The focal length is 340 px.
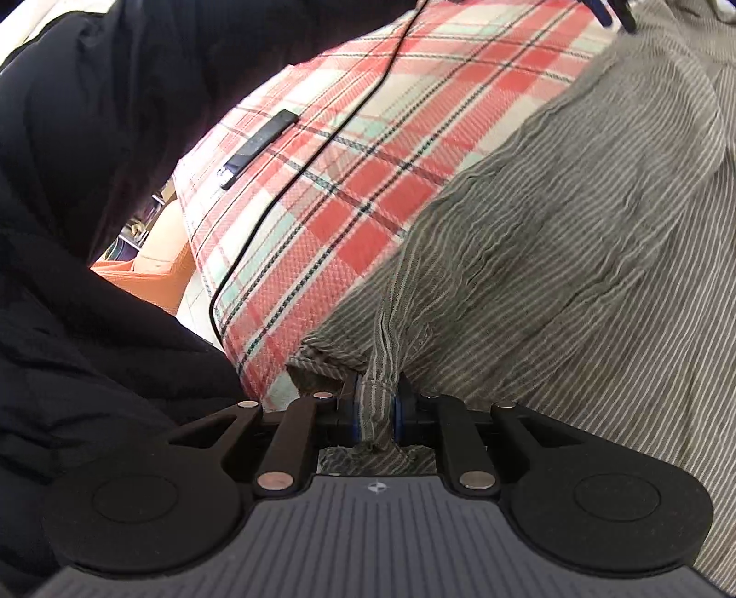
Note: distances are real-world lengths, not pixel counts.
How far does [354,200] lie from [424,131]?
0.305ft

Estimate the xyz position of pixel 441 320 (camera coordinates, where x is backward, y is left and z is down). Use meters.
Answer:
(-0.161, -0.035, 0.011)

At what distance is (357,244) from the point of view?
26.2 centimetres

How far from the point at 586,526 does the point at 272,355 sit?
0.811 ft

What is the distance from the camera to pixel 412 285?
0.160 m

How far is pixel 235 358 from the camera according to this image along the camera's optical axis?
0.918 ft

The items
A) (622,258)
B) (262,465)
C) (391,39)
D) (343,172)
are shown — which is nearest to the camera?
(262,465)

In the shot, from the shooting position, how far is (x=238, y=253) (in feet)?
1.122

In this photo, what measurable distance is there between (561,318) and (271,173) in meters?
0.357

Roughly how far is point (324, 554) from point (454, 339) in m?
0.129

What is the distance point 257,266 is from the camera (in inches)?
12.44

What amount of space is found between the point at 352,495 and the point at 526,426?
50 millimetres

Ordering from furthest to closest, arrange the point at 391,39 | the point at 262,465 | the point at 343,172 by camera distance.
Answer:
the point at 391,39
the point at 343,172
the point at 262,465

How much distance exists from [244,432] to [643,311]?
0.609 feet

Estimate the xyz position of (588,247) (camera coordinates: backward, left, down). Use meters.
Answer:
(-0.155, -0.118, -0.028)

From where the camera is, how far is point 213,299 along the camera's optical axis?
0.333 metres

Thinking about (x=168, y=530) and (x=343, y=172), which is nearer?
(x=168, y=530)

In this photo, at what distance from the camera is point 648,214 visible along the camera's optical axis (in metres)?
0.142

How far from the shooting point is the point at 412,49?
36.3 cm

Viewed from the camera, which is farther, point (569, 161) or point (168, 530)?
point (569, 161)

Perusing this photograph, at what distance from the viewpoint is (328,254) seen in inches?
10.79

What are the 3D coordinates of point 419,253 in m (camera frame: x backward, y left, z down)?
(-0.167, -0.025, -0.023)

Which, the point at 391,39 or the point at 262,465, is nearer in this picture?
the point at 262,465
